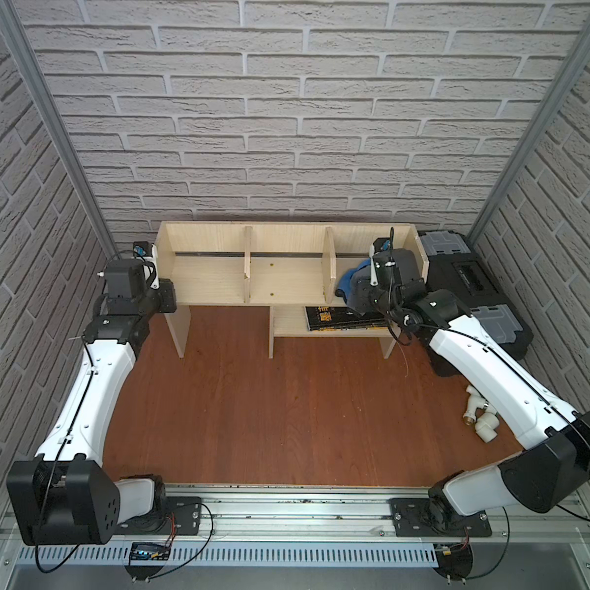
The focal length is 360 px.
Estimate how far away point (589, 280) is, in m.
0.748
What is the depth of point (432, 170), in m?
1.000
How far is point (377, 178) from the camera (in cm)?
102.3
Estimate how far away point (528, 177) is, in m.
0.936
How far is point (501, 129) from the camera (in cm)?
90.7
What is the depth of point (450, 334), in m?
0.507
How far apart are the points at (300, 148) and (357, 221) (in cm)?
30.3
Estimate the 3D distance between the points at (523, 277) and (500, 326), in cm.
19.5
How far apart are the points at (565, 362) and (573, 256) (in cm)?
24.0
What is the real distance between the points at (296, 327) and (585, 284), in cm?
63.1
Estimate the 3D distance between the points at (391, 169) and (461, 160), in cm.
18.7
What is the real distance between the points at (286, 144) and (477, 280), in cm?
63.0
